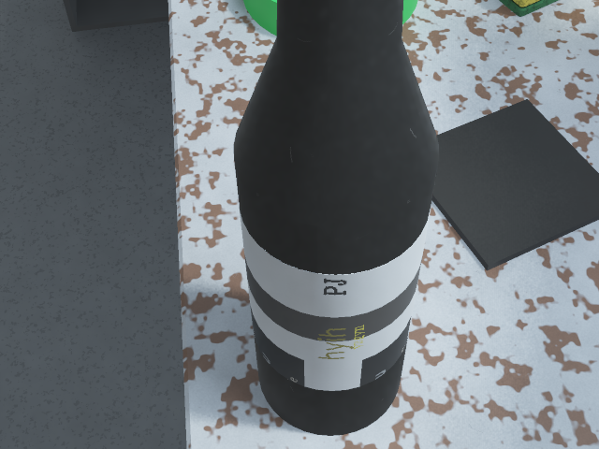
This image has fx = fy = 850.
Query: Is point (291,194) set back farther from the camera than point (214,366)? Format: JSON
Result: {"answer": false}
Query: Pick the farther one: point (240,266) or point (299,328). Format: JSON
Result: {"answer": "point (240,266)"}
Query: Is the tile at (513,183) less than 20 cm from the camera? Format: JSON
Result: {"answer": false}
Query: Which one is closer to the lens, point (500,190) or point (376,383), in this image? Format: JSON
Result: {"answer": "point (376,383)"}
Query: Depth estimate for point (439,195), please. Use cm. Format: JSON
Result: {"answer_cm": 40.8}
